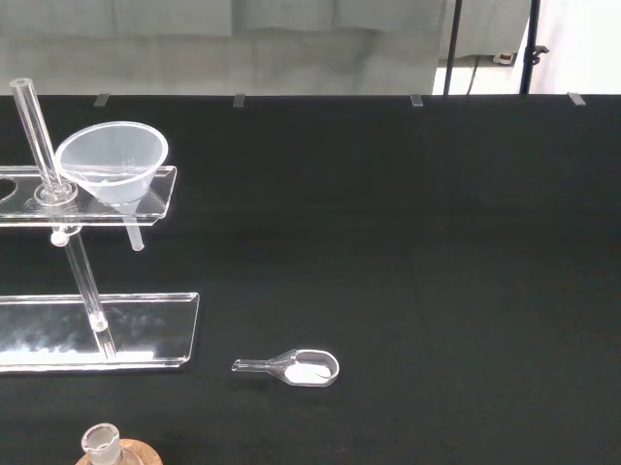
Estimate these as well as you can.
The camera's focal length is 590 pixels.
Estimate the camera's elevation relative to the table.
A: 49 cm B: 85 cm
A
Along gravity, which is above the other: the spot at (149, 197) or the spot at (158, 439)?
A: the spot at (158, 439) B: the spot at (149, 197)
B
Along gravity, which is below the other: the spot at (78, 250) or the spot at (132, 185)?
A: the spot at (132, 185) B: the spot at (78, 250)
B
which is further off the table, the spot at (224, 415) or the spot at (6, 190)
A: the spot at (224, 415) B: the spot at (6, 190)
B
